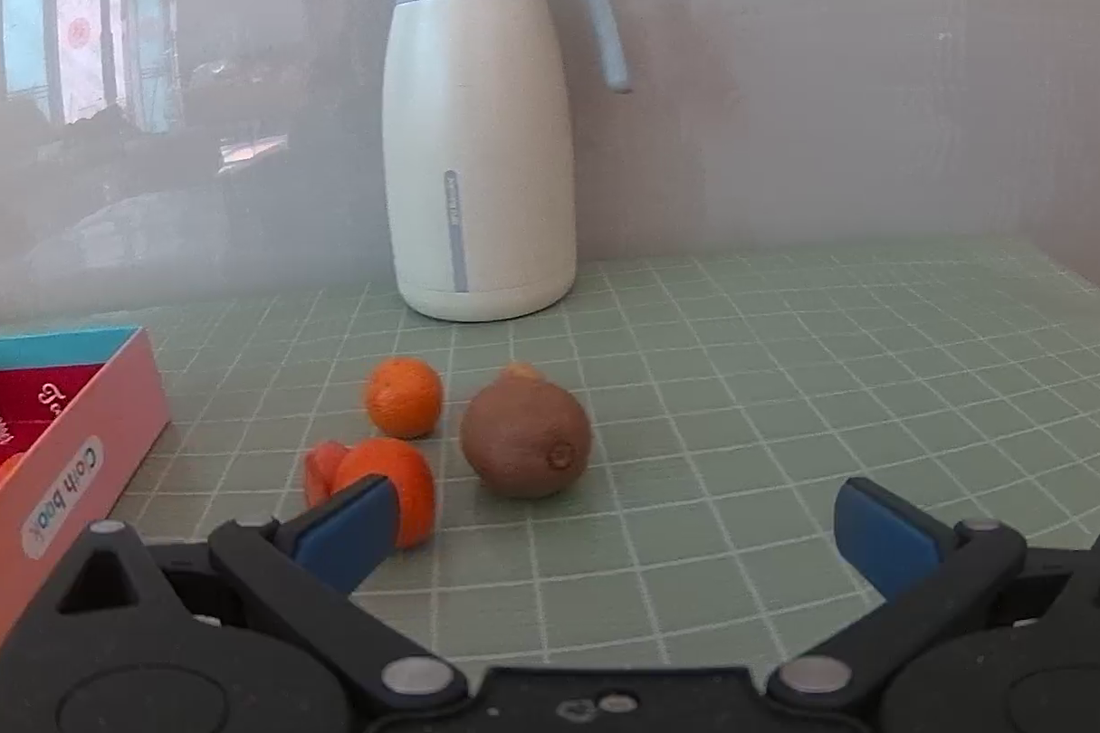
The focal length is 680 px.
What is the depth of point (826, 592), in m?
0.21
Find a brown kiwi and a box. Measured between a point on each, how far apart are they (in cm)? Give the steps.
Brown kiwi: pixel (521, 433), depth ≈ 24.6 cm
Box: pixel (79, 401), depth ≈ 21.8 cm
Difference in the image plane ≈ 19.5 cm
Depth difference = 24.6 − 21.8 = 2.8 cm
Total distance = √(difference in the image plane² + depth difference²) = √(19.5² + 2.8²) = 19.7 cm
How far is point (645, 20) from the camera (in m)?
0.48
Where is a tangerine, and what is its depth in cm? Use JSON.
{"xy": [400, 393], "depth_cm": 28.9}
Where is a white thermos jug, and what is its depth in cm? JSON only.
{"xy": [476, 102], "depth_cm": 37.5}
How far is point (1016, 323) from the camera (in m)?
0.41
